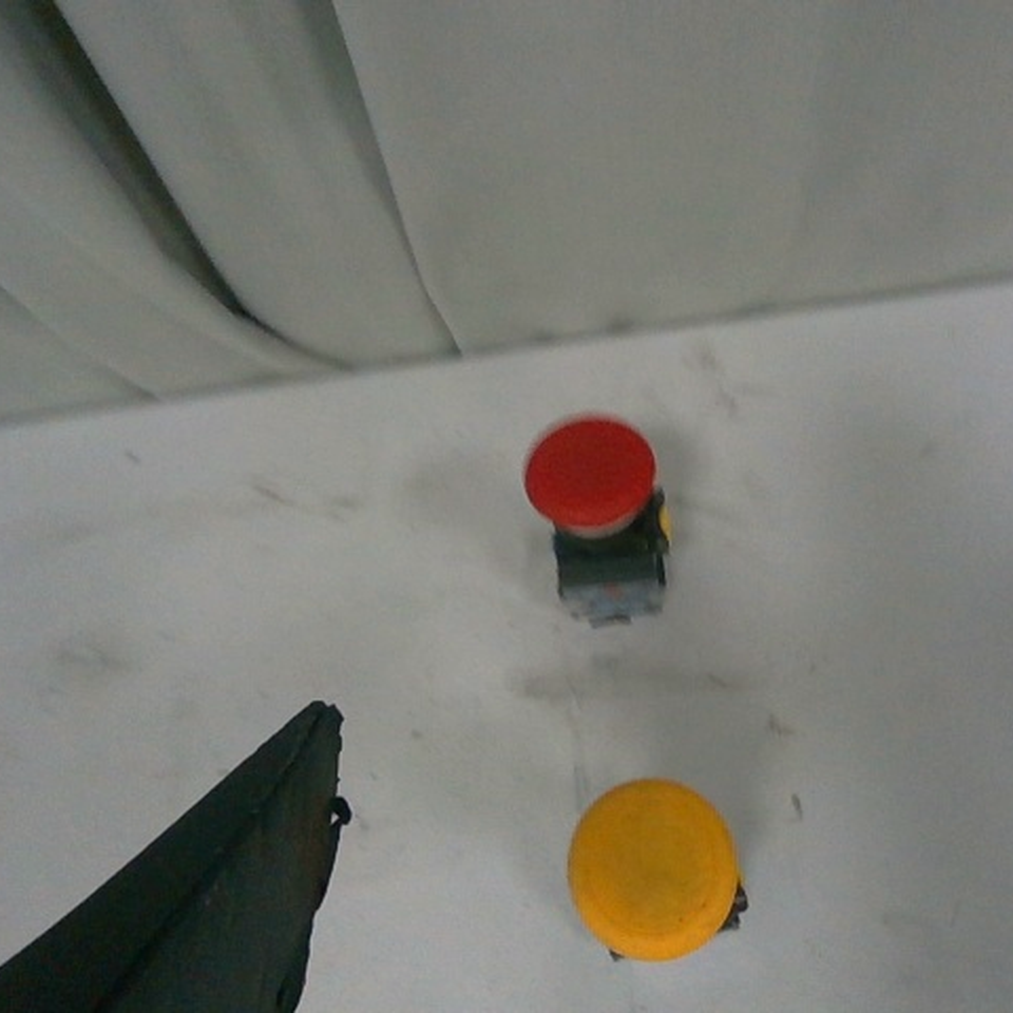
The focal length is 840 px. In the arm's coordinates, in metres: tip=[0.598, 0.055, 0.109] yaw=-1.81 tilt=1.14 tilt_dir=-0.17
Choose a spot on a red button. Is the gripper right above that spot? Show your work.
Red button: at (596, 513)
Going straight down, the gripper lands at: (685, 885)
Gap right in the picture: about -0.019 m
Gap up in the picture: about 0.096 m
Picture right, in the arm's axes = (cos(yaw), sin(yaw)) = (cos(-1.81), sin(-1.81)) = (-0.237, -0.972)
Picture up, in the arm's axes = (-sin(yaw), cos(yaw)) = (0.972, -0.237)
Move = gap right * picture right + gap up * picture up = -0.019 * (-0.237, -0.972) + 0.096 * (0.972, -0.237) = (0.098, -0.004) m
Target = tip + move = (0.598, 0.055) + (0.098, -0.004) = (0.696, 0.051) m
Distance to move = sqrt(0.098^2 + (-0.004)^2) = 0.098 m
Lined up (within 0.02 m)? 0.098 >= 0.02, so no
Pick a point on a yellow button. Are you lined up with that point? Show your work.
Yellow button: at (655, 866)
Going straight down, the gripper lands at: (685, 885)
Gap right in the picture: about -0.007 m
Gap up in the picture: about 0.003 m
Picture right, in the arm's axes = (cos(yaw), sin(yaw)) = (cos(-1.81), sin(-1.81)) = (-0.237, -0.972)
Picture up, in the arm's axes = (-sin(yaw), cos(yaw)) = (0.972, -0.237)
Move = gap right * picture right + gap up * picture up = -0.007 * (-0.237, -0.972) + 0.003 * (0.972, -0.237) = (0.005, 0.006) m
Target = tip + move = (0.598, 0.055) + (0.005, 0.006) = (0.603, 0.061) m
Distance to move = sqrt(0.005^2 + 0.006^2) = 0.008 m
Lined up (within 0.02 m)? 0.008 < 0.02, so yes
